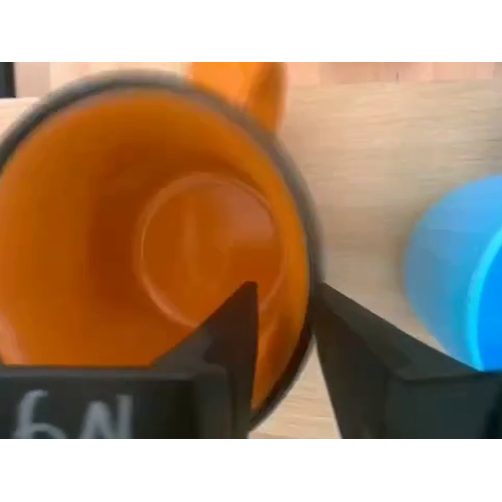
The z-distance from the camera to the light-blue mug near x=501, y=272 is 16.3 cm.
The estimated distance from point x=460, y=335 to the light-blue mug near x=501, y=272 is 8.5 cm.
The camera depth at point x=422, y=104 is 16.4 cm.
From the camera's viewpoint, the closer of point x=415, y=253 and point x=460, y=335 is point x=460, y=335.
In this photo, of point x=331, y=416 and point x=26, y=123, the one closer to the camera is point x=26, y=123.
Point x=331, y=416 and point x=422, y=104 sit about 17.0 cm from each other.
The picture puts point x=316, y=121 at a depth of 17.4 cm.
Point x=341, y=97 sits 17.1 cm from the camera.
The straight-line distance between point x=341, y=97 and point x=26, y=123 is 14.0 cm.
